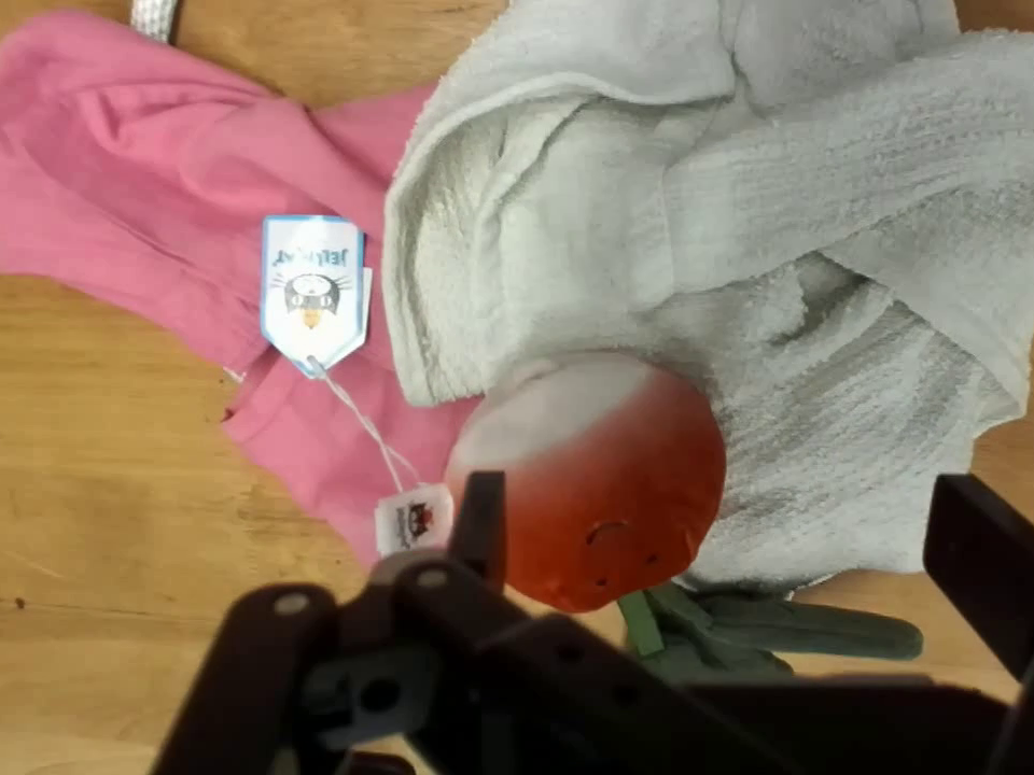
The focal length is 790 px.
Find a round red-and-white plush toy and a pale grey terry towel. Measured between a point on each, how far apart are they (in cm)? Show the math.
Round red-and-white plush toy: at (595, 479), depth ~ 20.8 cm
Pale grey terry towel: at (760, 227), depth ~ 21.7 cm
Difference across the image ~ 8.2 cm
Depth difference = 21.7 - 20.8 = 0.9 cm
Total distance = sqrt(difference across the image**2 + depth difference**2) = sqrt(8.2**2 + 0.9**2) = 8.2 cm
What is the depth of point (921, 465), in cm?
25.8
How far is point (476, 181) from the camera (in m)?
0.246
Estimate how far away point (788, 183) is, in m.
0.214
